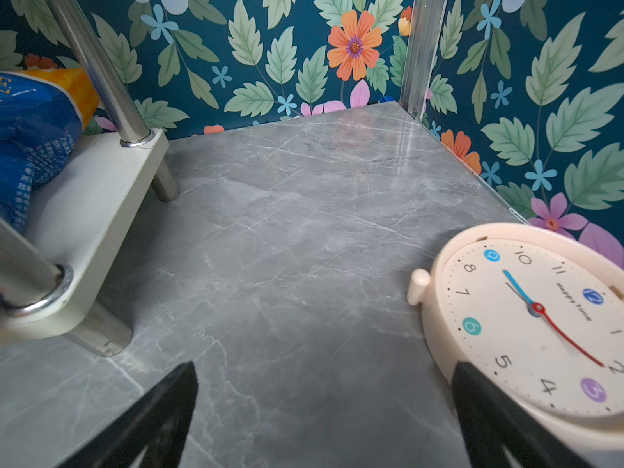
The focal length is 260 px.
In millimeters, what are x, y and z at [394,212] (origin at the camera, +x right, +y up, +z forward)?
(84, 20, 260)

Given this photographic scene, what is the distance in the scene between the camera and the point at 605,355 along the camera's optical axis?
0.135 meters

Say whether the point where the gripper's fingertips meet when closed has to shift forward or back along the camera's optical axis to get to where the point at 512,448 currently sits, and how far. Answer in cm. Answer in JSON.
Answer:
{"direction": "back", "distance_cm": 3.8}

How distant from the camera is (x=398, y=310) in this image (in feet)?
0.638

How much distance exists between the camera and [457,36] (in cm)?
34.8

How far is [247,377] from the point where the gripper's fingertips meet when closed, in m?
0.099

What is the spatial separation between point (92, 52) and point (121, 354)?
215 millimetres

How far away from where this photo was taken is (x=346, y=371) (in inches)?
6.76

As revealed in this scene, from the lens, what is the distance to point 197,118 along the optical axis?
0.417m

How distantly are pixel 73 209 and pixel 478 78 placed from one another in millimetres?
452

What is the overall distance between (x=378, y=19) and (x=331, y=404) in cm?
46.3

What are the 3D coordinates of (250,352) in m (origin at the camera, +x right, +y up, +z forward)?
(-0.042, -0.077, 0.185)

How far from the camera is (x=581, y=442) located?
0.369ft

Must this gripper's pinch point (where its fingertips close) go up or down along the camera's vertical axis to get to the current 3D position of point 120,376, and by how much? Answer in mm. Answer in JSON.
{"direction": "down", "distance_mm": 42}

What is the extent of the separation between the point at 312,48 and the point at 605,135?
359mm

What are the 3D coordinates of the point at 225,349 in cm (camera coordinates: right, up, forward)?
(-6.0, -7.6, 18.8)

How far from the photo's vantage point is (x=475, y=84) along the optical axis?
33.8cm

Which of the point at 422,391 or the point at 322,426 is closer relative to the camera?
the point at 422,391

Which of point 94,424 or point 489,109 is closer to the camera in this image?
point 94,424

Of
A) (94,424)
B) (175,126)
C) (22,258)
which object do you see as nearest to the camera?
(22,258)

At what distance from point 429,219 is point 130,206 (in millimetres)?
257

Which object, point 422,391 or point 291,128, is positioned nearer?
point 422,391

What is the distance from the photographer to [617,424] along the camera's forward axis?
0.115 m

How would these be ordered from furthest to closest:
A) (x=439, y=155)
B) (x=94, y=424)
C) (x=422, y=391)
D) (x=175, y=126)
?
(x=175, y=126)
(x=439, y=155)
(x=94, y=424)
(x=422, y=391)

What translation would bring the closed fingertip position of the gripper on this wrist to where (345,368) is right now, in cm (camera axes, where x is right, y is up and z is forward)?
(2.0, -3.5, 7.7)

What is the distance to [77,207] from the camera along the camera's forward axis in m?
0.198

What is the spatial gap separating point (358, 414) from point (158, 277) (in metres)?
0.189
